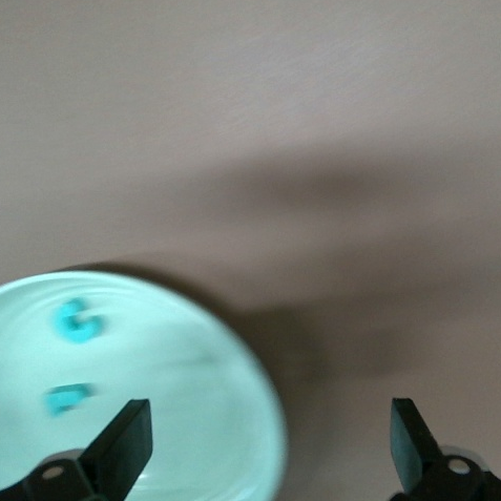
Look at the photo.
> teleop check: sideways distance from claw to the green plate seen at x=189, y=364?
left 5.2 cm
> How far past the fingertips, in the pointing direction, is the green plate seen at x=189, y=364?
roughly 6.6 cm
